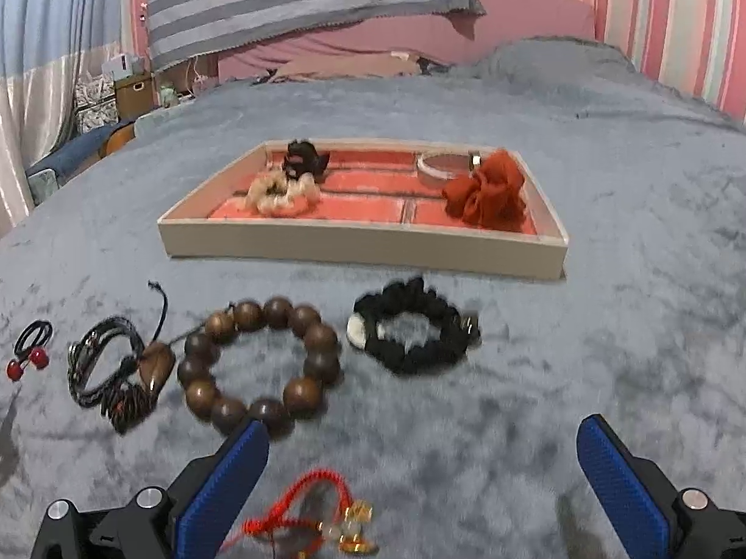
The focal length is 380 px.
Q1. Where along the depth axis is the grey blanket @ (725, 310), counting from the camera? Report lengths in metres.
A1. I'd say 0.247 m.

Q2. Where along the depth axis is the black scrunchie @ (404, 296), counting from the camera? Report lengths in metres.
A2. I'd say 0.227 m.

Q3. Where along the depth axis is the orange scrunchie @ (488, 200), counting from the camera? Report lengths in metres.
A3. I'd say 0.305 m.

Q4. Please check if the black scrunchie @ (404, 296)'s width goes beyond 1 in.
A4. yes

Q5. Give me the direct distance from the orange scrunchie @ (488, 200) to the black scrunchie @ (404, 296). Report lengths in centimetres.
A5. approx 13.4 cm

